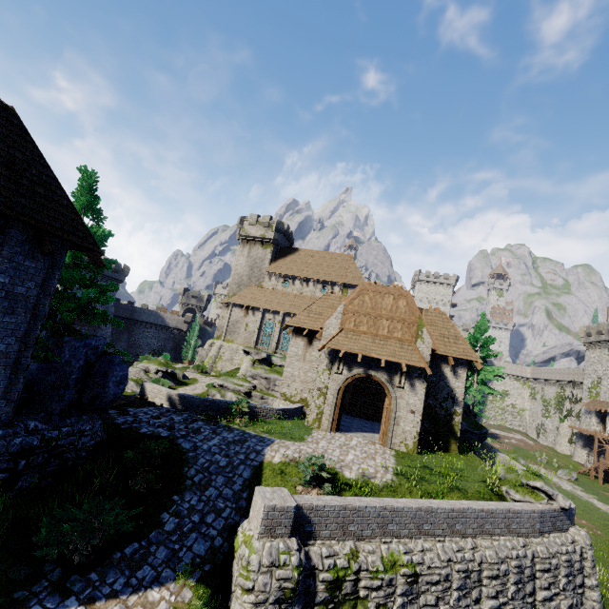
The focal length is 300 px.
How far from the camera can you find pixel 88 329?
50.0 m

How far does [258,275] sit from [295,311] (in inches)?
395

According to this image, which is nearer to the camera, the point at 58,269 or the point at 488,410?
the point at 58,269

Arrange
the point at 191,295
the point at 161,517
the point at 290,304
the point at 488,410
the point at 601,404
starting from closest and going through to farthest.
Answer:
the point at 161,517
the point at 290,304
the point at 601,404
the point at 191,295
the point at 488,410

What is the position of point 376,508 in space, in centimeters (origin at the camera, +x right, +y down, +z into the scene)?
(232, 658, 982)

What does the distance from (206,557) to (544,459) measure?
2285 inches

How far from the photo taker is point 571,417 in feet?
192

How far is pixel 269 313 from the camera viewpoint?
1673 inches

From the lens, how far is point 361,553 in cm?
929

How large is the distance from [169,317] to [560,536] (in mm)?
63300

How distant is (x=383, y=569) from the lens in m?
9.17

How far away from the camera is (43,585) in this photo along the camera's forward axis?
648 centimetres

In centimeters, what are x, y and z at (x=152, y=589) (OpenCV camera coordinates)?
(-362, 680, 727)

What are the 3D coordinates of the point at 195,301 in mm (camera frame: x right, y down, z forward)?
(-24443, -747, 68312)

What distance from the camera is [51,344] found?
10625 millimetres

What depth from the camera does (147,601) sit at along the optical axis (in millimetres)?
7000

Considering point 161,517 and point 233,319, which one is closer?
point 161,517

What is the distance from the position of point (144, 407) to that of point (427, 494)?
43.6 ft

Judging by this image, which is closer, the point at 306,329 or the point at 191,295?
the point at 306,329

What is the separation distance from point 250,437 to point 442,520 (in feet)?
26.7

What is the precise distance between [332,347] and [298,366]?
16.4 ft

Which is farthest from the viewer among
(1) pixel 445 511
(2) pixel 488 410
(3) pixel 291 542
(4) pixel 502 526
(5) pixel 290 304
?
(2) pixel 488 410

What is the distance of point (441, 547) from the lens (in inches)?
407
